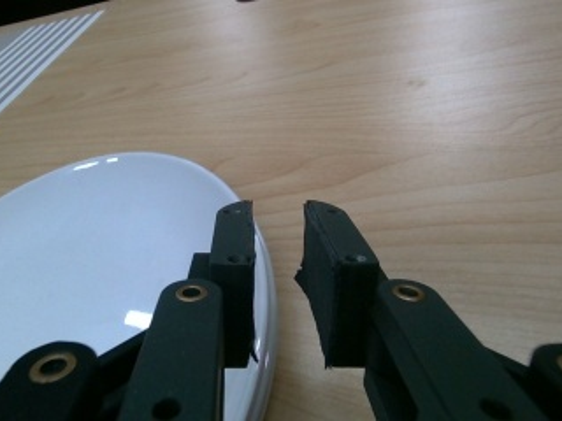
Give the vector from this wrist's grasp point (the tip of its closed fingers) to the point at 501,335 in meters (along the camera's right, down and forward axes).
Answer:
(0.076, 0.036, 0.023)

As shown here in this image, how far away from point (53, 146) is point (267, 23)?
0.212 meters

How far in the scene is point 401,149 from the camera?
20.2cm

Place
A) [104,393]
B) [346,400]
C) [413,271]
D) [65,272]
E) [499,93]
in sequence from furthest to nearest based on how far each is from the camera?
[499,93]
[65,272]
[413,271]
[346,400]
[104,393]

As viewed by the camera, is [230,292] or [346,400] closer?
[230,292]

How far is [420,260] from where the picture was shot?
16.1cm

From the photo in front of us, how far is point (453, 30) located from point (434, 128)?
9.8 cm

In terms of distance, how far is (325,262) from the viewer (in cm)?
8.1

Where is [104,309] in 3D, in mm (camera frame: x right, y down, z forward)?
(-84, 47, 174)

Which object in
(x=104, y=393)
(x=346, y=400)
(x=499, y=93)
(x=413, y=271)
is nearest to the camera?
(x=104, y=393)

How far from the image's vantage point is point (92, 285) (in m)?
0.183

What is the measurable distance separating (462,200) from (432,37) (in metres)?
0.141

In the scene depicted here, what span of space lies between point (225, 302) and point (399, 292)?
0.034 meters

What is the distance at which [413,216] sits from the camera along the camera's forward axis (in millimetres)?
175

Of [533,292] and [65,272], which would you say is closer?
[533,292]

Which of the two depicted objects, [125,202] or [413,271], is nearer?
[413,271]

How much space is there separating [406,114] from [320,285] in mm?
161

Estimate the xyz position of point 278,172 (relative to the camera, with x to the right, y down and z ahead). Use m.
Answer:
(-0.002, -0.021, 0.213)

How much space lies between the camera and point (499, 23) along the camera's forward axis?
25.0 centimetres

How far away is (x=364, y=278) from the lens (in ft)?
0.251

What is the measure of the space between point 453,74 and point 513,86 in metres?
0.032

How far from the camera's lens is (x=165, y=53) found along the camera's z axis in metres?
0.356

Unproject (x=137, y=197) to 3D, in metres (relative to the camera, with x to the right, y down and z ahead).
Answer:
(-0.076, -0.007, 0.197)

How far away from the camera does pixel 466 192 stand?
0.176 meters

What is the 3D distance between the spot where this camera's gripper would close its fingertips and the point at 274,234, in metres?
0.074

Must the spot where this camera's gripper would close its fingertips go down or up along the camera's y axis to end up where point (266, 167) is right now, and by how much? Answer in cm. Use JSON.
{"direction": "up", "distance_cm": 3.1}

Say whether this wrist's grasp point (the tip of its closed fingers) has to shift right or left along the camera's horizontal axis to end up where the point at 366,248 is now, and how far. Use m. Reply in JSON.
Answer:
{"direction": "right", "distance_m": 0.019}
